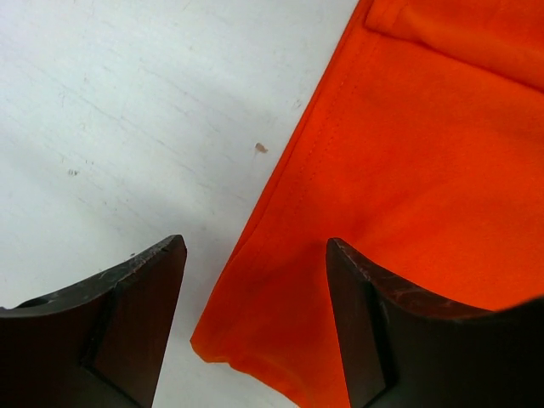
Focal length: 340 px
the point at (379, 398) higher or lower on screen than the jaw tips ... lower
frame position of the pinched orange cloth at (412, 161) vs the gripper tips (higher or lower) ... higher
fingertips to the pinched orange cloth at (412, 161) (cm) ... 8
